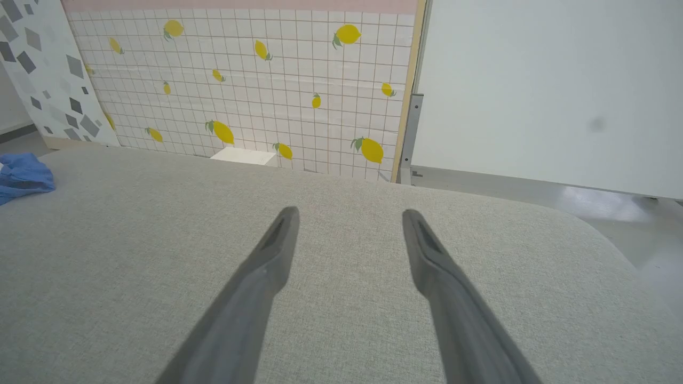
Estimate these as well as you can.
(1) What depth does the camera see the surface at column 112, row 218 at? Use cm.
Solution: 33.4 cm.
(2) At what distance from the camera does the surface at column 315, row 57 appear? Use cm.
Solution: 81.7 cm.
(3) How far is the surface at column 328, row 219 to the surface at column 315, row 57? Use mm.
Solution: 653 mm.
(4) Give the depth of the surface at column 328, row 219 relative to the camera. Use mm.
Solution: 352 mm.
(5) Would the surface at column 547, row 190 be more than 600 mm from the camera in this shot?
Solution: Yes.
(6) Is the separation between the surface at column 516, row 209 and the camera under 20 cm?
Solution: No.
